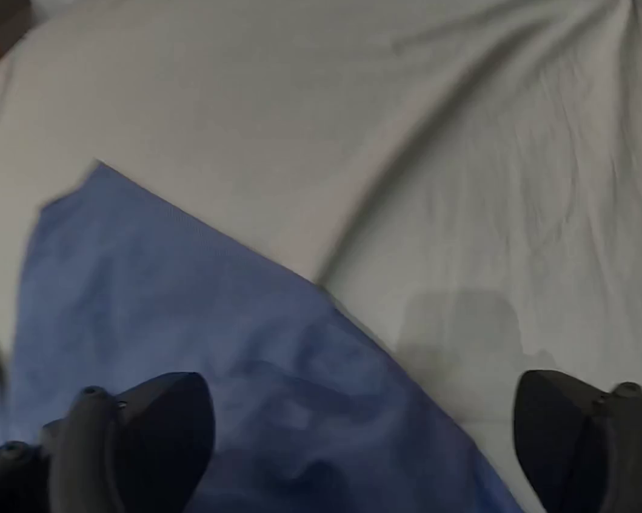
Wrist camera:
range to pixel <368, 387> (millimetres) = 128
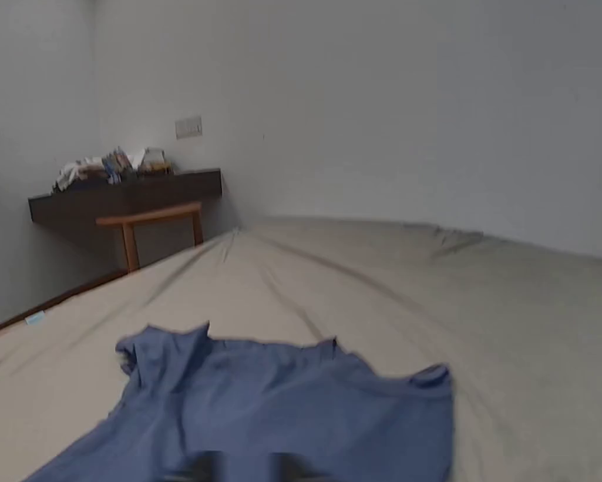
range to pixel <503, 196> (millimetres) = 1224
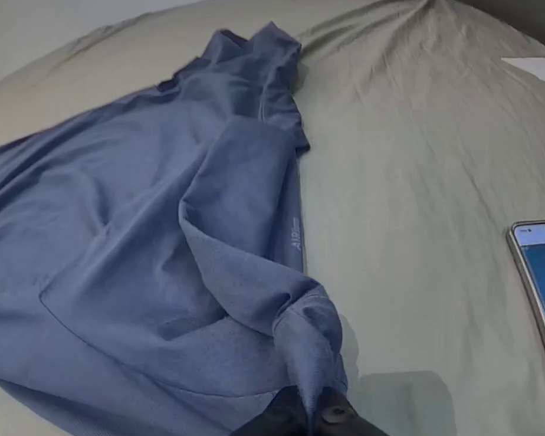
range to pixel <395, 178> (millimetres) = 243
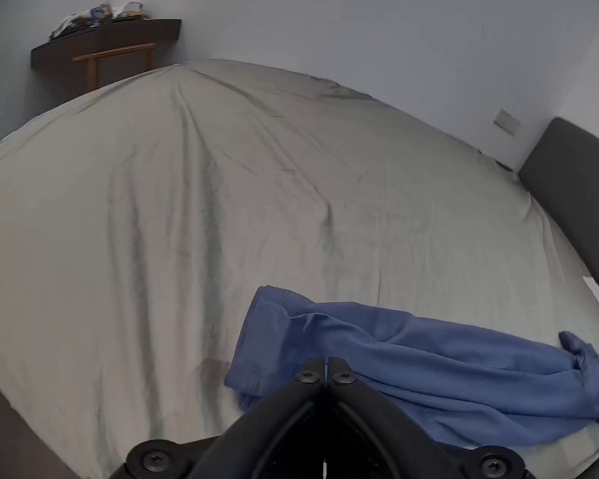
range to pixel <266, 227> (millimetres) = 271
